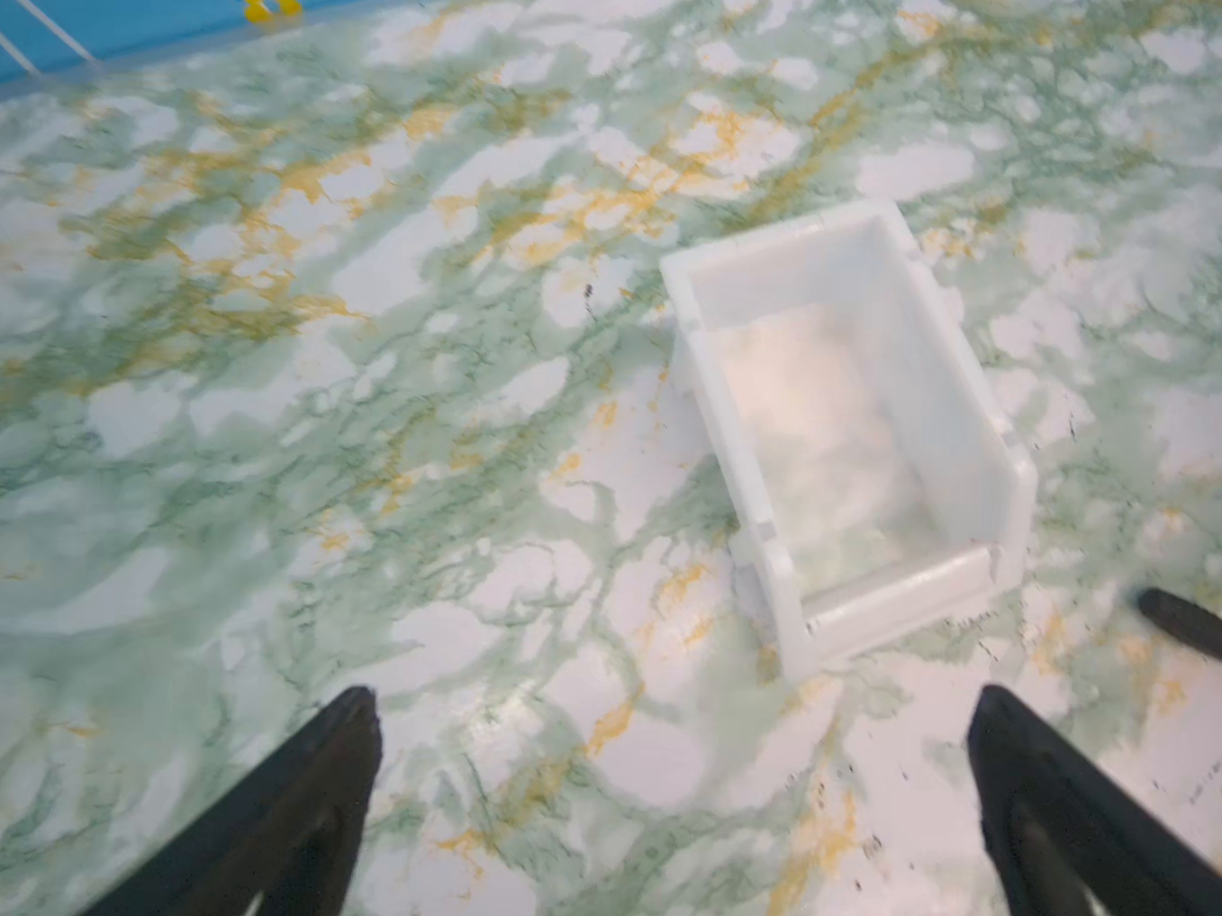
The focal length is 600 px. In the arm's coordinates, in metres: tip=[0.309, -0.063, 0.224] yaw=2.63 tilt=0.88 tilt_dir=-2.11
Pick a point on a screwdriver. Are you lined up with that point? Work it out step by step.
Screwdriver: at (1188, 624)
Where the gripper would land, going straight down: (643, 680)
Error right in the image ~ 0.267 m
Error up in the image ~ 0.021 m
Image right, in the arm's axes = (cos(yaw), sin(yaw)) = (cos(2.63), sin(2.63)) = (-0.872, 0.490)
Image up, in the arm's axes = (-sin(yaw), cos(yaw)) = (-0.490, -0.872)
Move = error right * image right + error up * image up = 0.267 * (-0.872, 0.490) + 0.021 * (-0.490, -0.872) = (-0.243, 0.113) m
Target = tip + move = (0.309, -0.063) + (-0.243, 0.113) = (0.066, 0.050) m
Length of the move = sqrt((-0.243)**2 + 0.113**2) = 0.268 m
Lined up (within 0.02 m)? 0.268 >= 0.02, so no
